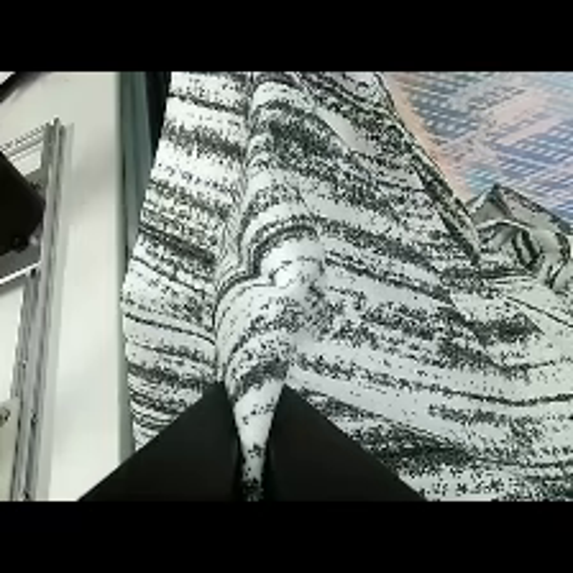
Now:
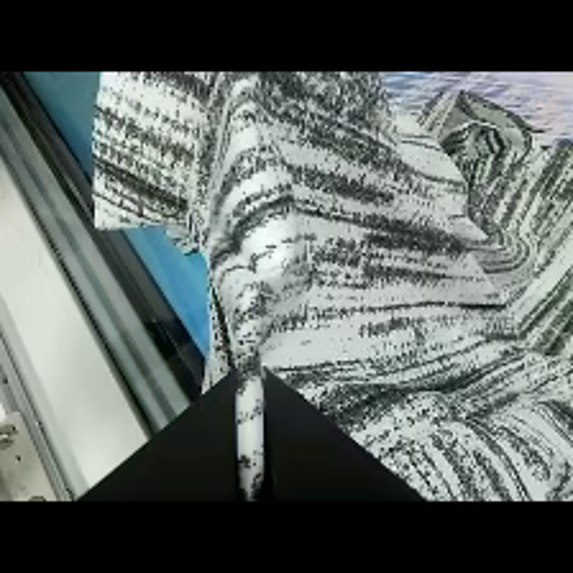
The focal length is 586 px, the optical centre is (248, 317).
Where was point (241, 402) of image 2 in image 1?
moved
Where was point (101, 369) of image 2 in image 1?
[107, 380]
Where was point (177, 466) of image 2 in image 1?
on the gripper
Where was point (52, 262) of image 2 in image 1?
[113, 267]
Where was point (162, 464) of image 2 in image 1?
on the gripper
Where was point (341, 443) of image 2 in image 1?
on the gripper
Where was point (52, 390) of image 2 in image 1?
[60, 387]
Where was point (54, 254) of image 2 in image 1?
[119, 261]
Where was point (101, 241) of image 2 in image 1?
hidden
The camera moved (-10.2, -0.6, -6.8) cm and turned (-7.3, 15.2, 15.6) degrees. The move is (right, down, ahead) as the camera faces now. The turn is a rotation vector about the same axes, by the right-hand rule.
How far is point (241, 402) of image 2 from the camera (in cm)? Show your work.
In image 1: it moved, so can't triangulate
Estimated depth ≈ 12.8 cm
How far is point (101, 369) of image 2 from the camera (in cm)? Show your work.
In image 1: (107, 380)
Lens distortion: small
Corrected for the turn = (107, 380) rotated by (7.3, -15.2, -15.6) degrees = (-54, 370)
Shift in x = -54 − 101 = -155 px
Pixels from centre = -54 − 248 = -302 px
Depth = (focal length × move right − pixels from centre × move ahead) / shift = (586 × (-10.2) − (-302) × (-6.8)) / (-155) = (-5977.2 − 2053.6) / (-155) = -8030.8 / (-155) = 51.8 cm
